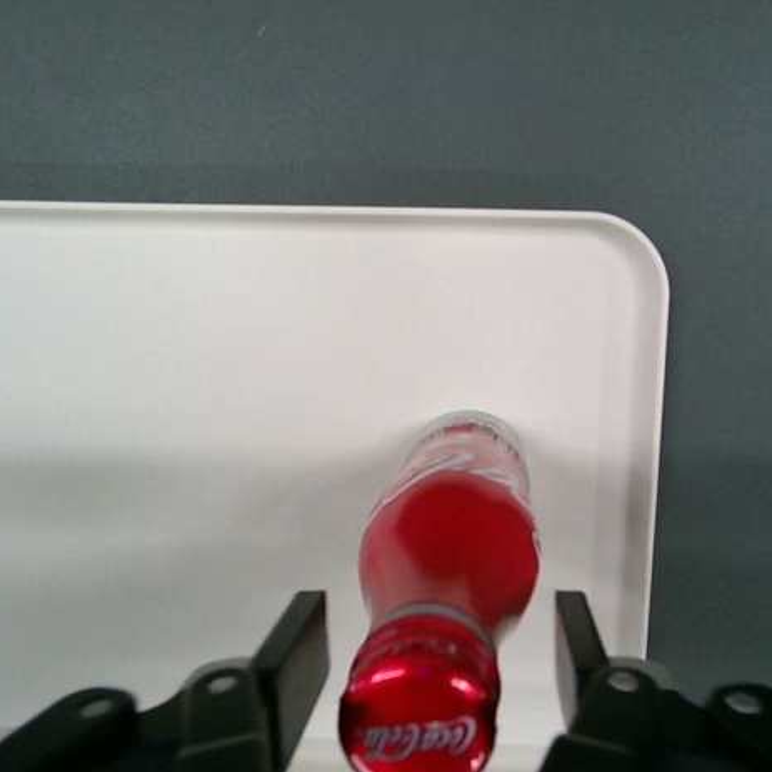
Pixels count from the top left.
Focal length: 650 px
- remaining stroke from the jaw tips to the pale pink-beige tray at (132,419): 5.5 in
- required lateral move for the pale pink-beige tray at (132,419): Left
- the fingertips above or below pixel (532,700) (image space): Above
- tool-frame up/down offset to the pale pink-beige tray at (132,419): Up 1.1 in
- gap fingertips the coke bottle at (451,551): 0.8 in
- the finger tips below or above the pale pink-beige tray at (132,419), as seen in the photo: Below
